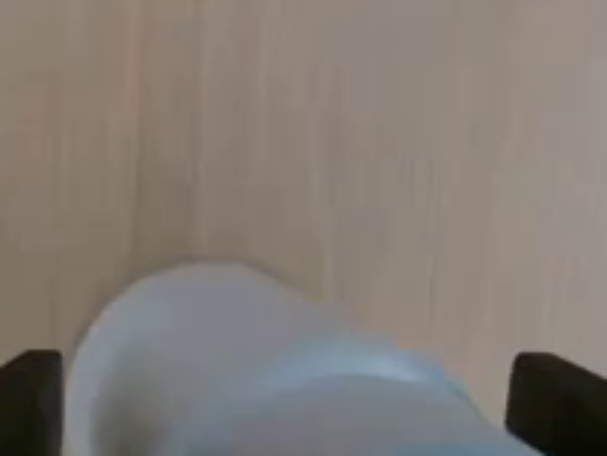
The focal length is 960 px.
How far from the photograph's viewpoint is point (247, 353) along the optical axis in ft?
0.285

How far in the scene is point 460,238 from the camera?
0.140 metres

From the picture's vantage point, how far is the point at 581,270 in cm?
14.8

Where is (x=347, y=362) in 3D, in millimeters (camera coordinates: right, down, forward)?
(3, 11, 81)

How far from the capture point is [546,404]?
9.0 cm

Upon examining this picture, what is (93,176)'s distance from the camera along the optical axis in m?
0.120

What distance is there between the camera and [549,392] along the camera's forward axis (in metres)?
0.093

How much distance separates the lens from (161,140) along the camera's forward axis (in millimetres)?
123

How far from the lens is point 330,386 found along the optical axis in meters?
0.077

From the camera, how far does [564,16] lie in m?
0.143
